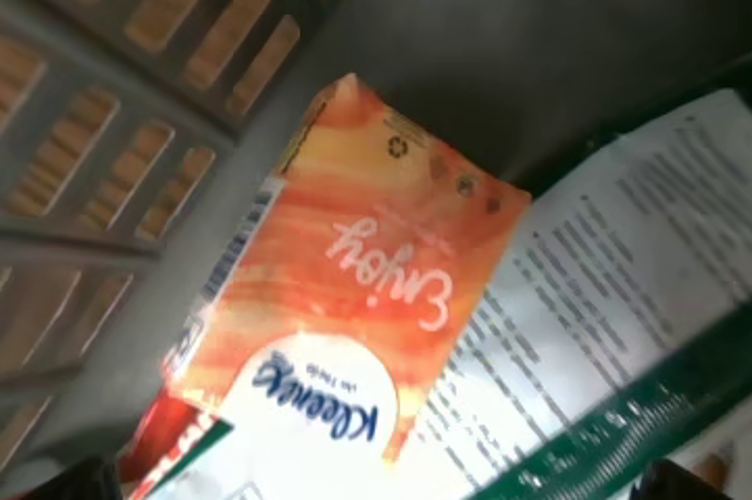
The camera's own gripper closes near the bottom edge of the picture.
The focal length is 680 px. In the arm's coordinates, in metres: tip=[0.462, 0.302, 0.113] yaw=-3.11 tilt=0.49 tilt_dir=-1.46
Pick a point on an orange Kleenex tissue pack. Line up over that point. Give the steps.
Orange Kleenex tissue pack: pixel (340, 294)
Spot straight below the gripper: (376, 423)
Gap right in the image ≈ -0.007 m
Gap up in the image ≈ 0.027 m
Image right, in the arm's axes = (cos(yaw), sin(yaw)) = (cos(-3.11), sin(-3.11)) = (-1.000, -0.032)
Image up, in the arm's axes = (-sin(yaw), cos(yaw)) = (0.032, -1.000)
Move = gap right * image right + gap up * image up = -0.007 * (-1.000, -0.032) + 0.027 * (0.032, -1.000) = (0.008, -0.027) m
New position = tip + move = (0.462, 0.302) + (0.008, -0.027) = (0.470, 0.275) m
Distance to move = sqrt(0.008^2 + (-0.027)^2) = 0.028 m
Lined up before the move (within 0.02 m)? 0.028 >= 0.02, so no
